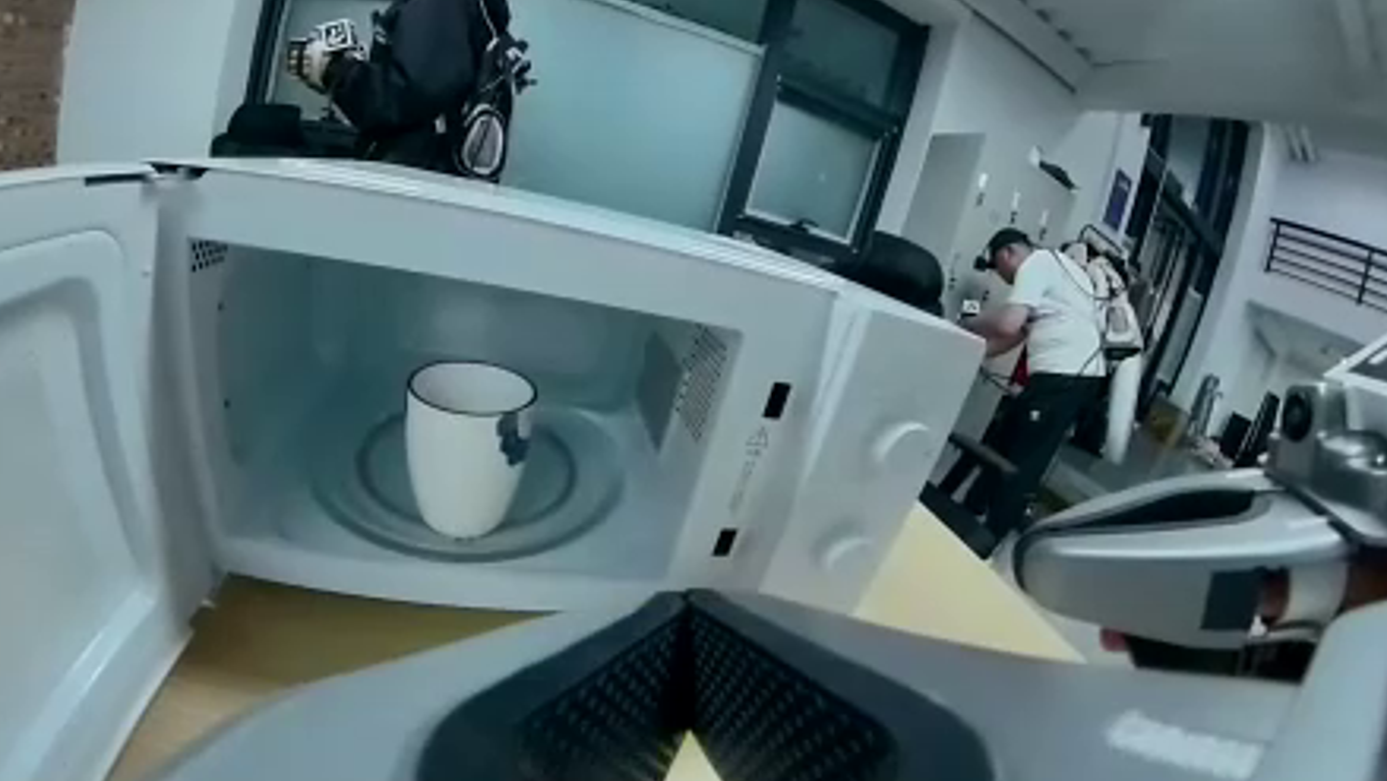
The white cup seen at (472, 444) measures 0.069 metres across.
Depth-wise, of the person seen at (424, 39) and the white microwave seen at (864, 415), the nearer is the white microwave.
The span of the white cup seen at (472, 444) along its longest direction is 0.108 metres.
